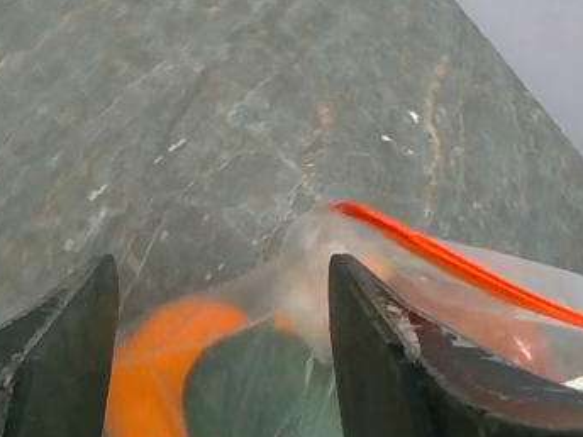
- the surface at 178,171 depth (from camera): 0.371 m
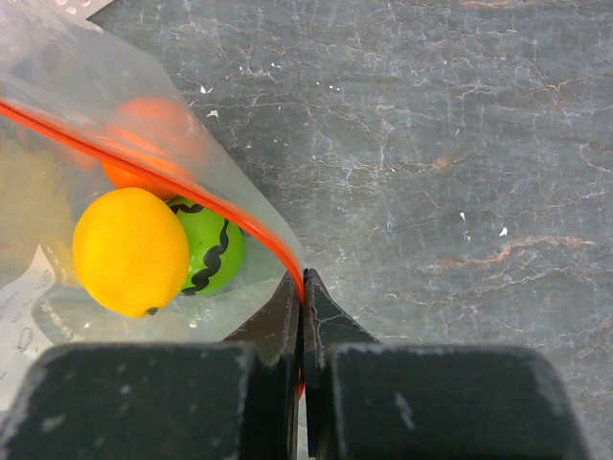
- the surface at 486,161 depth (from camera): 0.381 m
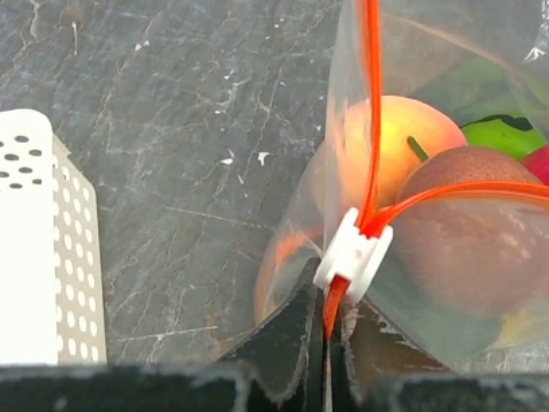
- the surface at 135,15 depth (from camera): 0.440 m
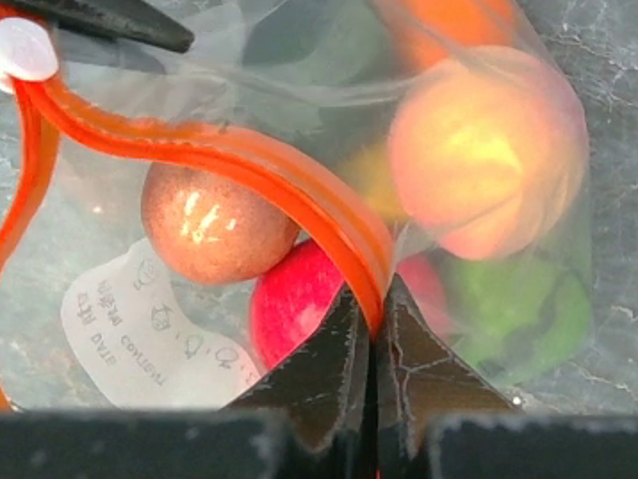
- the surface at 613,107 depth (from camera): 0.349 m
